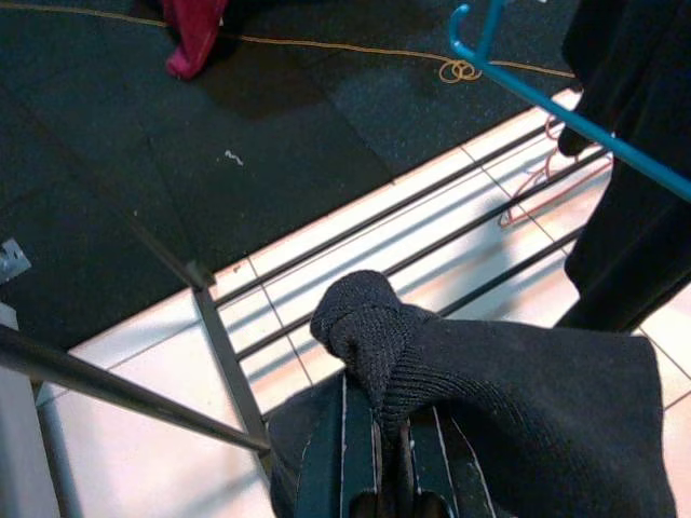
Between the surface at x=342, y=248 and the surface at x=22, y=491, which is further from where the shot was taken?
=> surface at x=342, y=248
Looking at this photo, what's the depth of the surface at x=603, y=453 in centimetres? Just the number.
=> 9.1
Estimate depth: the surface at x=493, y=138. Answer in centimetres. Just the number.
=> 102.6
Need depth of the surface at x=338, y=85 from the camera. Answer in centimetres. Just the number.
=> 113.7
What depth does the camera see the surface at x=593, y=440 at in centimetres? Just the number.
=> 9.1
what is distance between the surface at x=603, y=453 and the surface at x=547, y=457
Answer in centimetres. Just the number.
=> 1.3
